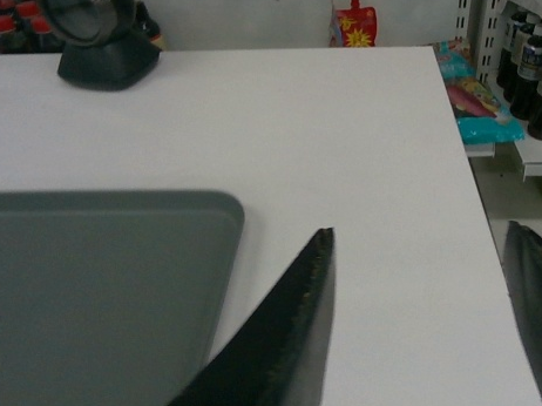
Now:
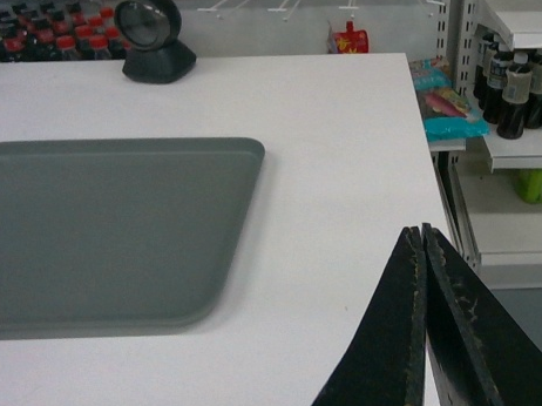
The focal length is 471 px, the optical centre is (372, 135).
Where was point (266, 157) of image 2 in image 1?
[248, 221]
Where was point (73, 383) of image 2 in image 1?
out of view
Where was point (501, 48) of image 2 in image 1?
[537, 32]
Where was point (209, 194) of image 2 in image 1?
[158, 292]
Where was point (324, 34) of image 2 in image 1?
[325, 12]
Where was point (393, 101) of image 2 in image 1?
[423, 121]
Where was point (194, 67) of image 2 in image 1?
[155, 66]
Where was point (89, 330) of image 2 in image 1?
out of view
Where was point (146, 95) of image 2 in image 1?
[87, 109]
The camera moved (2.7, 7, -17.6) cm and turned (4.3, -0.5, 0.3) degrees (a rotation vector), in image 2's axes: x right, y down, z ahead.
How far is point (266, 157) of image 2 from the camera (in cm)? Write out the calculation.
Match in image 1: (248, 221)
Lens distortion: small
Without the rotation = (248, 221) rotated by (-4.3, 0.5, -0.3) degrees = (251, 259)
Parallax in y = 259 − 157 = 102 px
Pixels from centre = 259 − 135 = 124 px
Depth = (focal length × move down − pixels from centre × move ahead) / parallax = (471 × 7 − 124 × (-17.6)) / 102 = (3297 − (-2182.4)) / 102 = 5479.4 / 102 = 53.7 cm
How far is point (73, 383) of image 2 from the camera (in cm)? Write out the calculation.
Match in image 1: out of view, so can't triangulate
Estimated depth ≈ 32.1 cm
